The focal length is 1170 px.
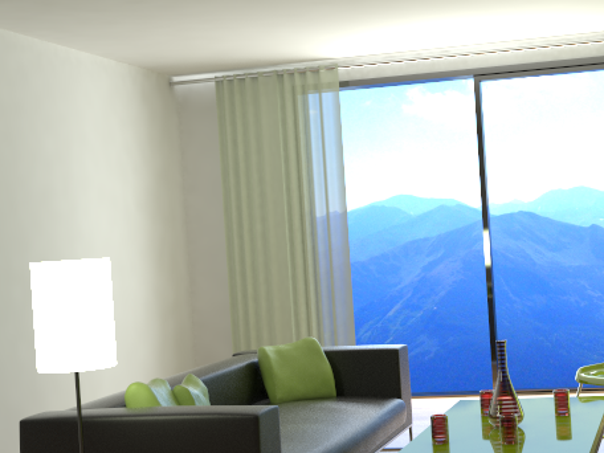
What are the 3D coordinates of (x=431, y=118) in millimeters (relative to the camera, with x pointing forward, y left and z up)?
(15025, -1660, 1386)

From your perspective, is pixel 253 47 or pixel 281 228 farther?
pixel 281 228

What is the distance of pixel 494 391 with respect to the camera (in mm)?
5339

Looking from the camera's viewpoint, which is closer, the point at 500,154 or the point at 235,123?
the point at 235,123

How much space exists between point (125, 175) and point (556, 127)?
766cm

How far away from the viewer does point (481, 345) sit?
14927mm

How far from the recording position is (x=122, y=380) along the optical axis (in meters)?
8.33

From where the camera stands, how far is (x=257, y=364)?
6.64 m

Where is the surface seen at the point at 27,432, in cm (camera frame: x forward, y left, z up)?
(472, 108, -82)

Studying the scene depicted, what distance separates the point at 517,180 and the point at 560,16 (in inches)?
286

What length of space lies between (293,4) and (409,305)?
8.59m

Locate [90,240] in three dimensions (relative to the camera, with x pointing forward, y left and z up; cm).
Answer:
(803, 141, -10)

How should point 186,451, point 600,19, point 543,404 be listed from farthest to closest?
point 600,19 → point 543,404 → point 186,451

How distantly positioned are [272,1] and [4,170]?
1.87 m

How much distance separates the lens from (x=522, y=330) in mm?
14825

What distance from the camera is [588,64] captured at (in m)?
8.56

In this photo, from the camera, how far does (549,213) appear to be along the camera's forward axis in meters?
14.7

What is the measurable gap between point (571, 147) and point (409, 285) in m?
2.70

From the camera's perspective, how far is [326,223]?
9084 millimetres

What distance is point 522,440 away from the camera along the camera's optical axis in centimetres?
497

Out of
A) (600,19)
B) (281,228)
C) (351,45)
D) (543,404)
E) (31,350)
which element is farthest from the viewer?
(281,228)

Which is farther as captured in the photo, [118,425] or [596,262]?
[596,262]

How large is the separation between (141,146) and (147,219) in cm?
54
